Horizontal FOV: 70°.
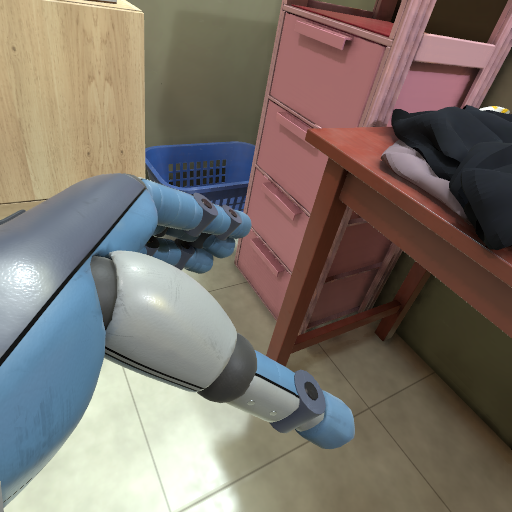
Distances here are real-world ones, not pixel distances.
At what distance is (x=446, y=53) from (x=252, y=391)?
911 mm

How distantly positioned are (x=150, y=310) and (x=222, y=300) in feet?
4.090

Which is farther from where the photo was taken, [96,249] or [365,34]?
[365,34]

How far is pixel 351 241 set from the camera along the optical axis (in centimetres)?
109.1

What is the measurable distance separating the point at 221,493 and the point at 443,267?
27.69 inches

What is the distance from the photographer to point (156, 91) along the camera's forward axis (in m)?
1.497

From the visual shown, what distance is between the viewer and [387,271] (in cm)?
127.0

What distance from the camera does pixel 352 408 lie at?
1.066 metres

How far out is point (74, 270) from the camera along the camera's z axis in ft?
0.230

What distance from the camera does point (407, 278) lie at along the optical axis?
1152 millimetres

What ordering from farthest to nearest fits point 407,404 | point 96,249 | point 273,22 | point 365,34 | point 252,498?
point 273,22 > point 407,404 > point 252,498 > point 365,34 > point 96,249

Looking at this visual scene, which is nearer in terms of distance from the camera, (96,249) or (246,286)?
(96,249)

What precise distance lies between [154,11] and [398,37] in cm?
101.3

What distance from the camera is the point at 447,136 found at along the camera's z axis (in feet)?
1.739

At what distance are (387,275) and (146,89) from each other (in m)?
1.178

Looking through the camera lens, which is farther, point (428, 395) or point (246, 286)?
point (246, 286)

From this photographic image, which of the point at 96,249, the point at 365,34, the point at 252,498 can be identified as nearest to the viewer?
the point at 96,249

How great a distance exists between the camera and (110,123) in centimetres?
107.8

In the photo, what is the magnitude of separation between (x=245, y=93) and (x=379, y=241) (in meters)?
0.982

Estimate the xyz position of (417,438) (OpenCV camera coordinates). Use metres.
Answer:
(0.452, 0.511, 1.029)

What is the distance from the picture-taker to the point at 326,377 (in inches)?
44.66

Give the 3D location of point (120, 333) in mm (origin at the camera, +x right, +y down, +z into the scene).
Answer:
(-28, 16, 76)

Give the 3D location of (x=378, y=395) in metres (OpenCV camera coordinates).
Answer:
(0.372, 0.424, 1.117)
